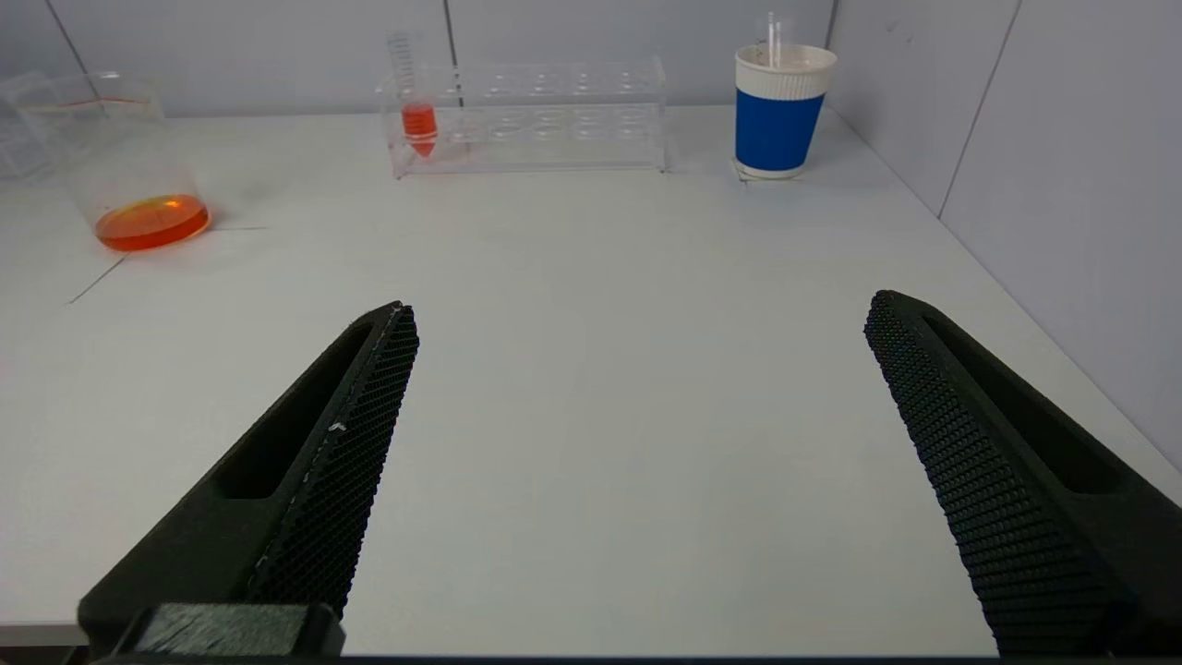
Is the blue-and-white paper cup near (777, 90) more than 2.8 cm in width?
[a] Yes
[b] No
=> a
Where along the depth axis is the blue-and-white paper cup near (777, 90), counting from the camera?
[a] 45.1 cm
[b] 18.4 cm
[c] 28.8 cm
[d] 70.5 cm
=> a
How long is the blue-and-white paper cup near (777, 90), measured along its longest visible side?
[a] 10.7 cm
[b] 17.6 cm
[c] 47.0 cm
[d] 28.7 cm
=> a
